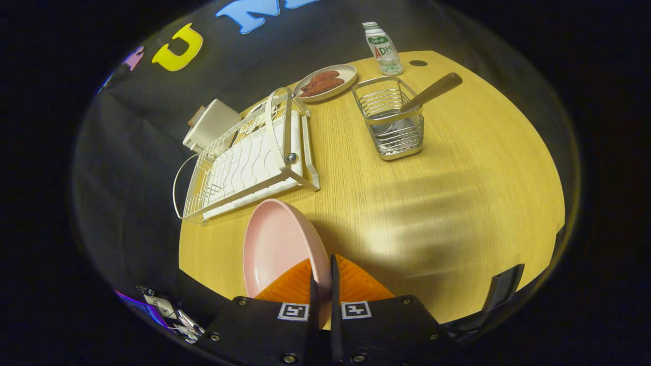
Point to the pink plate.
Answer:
(276, 248)

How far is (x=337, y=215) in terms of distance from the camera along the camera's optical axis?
0.788 ft

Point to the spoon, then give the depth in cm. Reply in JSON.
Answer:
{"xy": [430, 92], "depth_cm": 10.6}

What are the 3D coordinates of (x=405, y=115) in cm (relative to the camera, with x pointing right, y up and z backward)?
(8.5, 8.3, -15.7)

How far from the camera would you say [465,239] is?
141 millimetres

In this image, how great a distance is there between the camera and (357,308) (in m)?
0.060

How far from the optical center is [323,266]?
0.108 meters

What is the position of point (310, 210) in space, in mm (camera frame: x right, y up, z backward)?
(-24, -50, -267)

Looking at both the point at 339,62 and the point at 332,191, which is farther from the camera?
the point at 339,62

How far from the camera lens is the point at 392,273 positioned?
16.4 centimetres

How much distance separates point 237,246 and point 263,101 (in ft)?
2.065

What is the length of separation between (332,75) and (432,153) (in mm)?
405

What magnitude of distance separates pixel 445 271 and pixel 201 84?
979 mm

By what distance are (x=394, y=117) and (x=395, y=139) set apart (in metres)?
0.057

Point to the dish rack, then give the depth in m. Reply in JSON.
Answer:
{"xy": [247, 161], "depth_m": 0.413}

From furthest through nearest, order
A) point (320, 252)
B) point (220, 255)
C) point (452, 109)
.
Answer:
point (220, 255) > point (452, 109) > point (320, 252)

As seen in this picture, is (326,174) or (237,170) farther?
(237,170)

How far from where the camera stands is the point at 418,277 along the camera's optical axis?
14.6cm

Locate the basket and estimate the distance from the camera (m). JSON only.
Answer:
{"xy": [390, 119], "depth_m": 0.164}

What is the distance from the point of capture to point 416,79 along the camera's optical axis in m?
0.306

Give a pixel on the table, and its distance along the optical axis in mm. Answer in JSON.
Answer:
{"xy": [458, 203], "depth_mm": 166}

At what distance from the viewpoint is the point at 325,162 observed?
30.5cm
